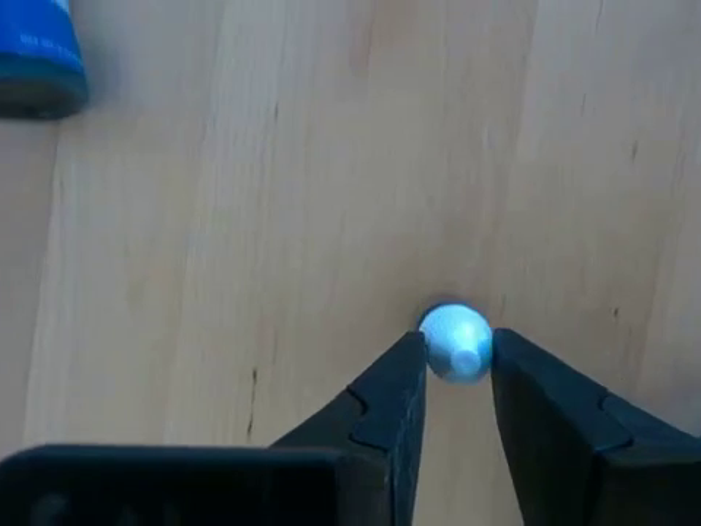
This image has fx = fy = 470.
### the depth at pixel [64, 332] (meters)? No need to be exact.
0.16

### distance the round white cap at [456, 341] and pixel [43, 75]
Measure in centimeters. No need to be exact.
13

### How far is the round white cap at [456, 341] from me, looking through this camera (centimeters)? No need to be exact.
10

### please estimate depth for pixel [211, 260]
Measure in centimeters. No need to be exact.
15

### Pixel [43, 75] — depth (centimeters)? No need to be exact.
13

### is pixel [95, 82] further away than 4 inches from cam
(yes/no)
yes

